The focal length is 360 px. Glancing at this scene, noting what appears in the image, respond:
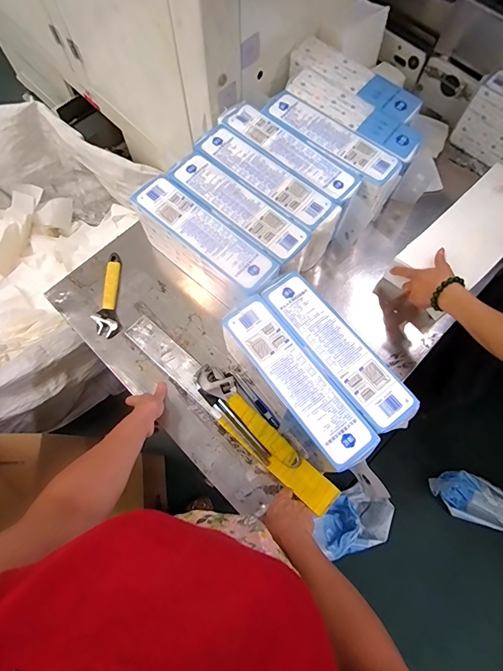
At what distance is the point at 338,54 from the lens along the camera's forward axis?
84.4 cm

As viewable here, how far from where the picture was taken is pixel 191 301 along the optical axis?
2.696 feet

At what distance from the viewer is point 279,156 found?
2.499 ft

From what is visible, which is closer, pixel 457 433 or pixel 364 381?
pixel 364 381

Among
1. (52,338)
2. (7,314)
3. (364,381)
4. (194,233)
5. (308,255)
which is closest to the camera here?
(364,381)

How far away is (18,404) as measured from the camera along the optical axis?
3.441 feet

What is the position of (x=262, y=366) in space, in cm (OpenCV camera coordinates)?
(1.8, 5.2, 61.9)

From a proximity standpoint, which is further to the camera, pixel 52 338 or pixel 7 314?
pixel 7 314

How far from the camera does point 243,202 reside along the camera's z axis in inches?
28.73

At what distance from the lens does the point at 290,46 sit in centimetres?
84.2

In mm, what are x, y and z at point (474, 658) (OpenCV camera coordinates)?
(753, 1090, 1231)

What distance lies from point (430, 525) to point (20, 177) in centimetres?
221.2

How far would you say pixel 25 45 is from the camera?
169.7cm

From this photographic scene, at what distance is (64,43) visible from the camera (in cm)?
114.3

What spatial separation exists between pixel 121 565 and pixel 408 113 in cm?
95.1

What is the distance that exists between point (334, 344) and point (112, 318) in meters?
0.482

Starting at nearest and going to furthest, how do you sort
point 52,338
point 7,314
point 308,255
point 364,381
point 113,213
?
point 364,381 < point 308,255 < point 52,338 < point 7,314 < point 113,213

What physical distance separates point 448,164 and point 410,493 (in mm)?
1171

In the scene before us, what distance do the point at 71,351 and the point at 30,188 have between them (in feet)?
3.194

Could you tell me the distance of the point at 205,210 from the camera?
72.0 centimetres

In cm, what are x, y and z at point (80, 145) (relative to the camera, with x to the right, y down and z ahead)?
(-63.4, -70.1, 134.9)

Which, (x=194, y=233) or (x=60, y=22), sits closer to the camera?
(x=194, y=233)

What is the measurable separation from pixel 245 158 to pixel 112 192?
35.46 inches
